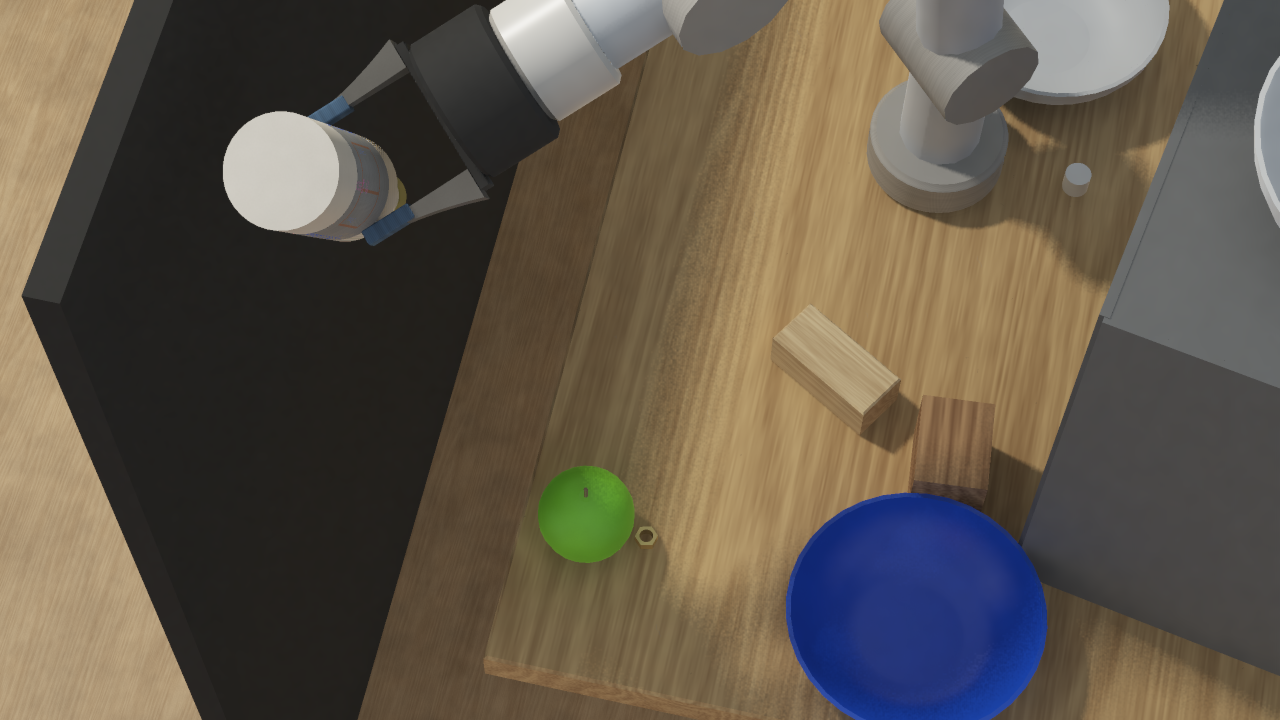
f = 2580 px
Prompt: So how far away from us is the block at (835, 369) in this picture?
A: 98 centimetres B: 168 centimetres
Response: B: 168 centimetres

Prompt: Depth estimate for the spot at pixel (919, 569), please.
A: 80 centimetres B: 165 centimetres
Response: B: 165 centimetres

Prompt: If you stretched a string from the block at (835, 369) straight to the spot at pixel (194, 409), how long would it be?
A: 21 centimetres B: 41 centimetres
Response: B: 41 centimetres

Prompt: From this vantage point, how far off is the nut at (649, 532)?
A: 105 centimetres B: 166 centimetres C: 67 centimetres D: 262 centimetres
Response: B: 166 centimetres

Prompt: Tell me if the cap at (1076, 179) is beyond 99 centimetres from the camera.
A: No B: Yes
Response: B: Yes

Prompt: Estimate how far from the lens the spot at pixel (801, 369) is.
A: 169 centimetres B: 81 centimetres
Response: A: 169 centimetres

